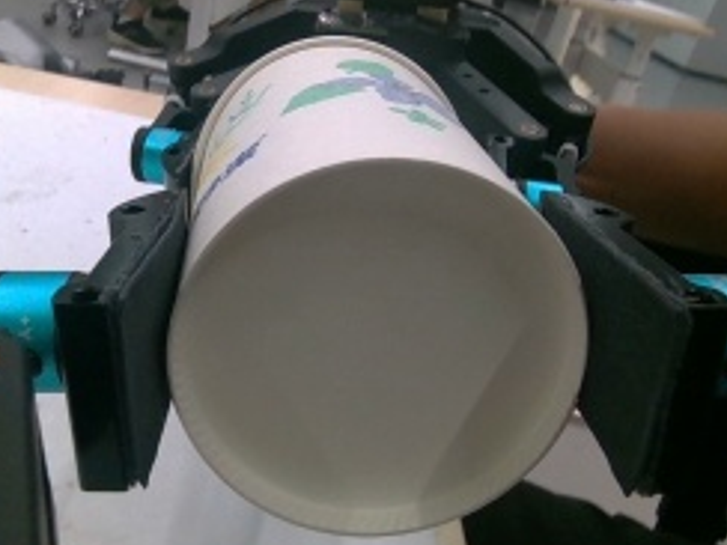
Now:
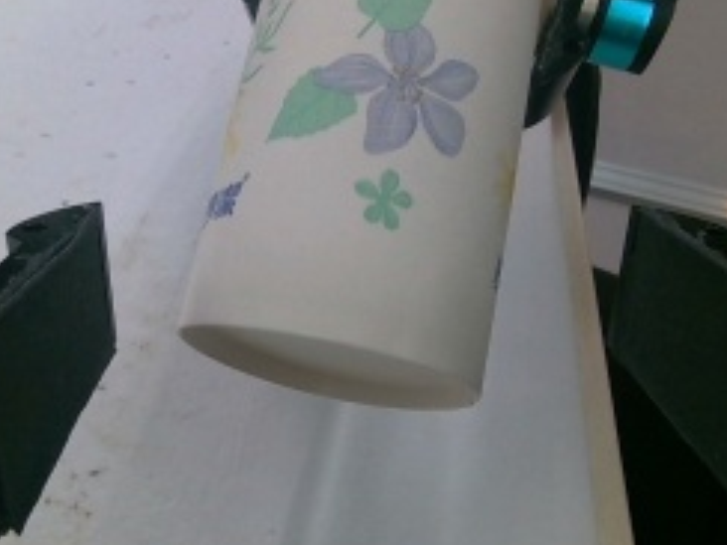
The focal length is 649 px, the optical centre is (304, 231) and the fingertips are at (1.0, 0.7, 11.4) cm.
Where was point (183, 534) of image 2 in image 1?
out of view
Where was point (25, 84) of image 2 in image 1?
out of view
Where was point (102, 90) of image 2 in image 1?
out of view
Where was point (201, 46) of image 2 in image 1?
[62, 222]
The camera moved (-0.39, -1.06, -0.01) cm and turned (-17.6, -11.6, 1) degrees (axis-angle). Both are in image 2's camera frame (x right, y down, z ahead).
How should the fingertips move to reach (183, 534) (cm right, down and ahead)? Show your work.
Same point in image 1: out of view, so can't triangulate
Estimated depth: about 17.5 cm
Right of the camera = (x - centre x) * depth / focal length = (183 - 304) * 17.5 / 649 = -3.3 cm
Down from the camera = (y - centre y) * depth / focal length = (534 - 231) * 17.5 / 649 = 8.2 cm
From the fingertips = (right, down, depth) - fingertips = (-3.3, 8.2, 17.5) - (1.0, 0.7, 11.4) = (-4.3, 7.5, 6.1) cm
Would closing now pinch that exact spot? no
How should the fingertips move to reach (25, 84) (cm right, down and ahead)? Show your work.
Same point in image 1: out of view, so can't triangulate
Estimated depth: about 30.9 cm
Right of the camera: about -13.4 cm
Down from the camera: about -7.1 cm
From the fingertips = (right, down, depth) - fingertips = (-13.4, -7.1, 30.9) - (1.0, 0.7, 11.4) = (-14.4, -7.8, 19.5) cm
Would closing now pinch that exact spot? no
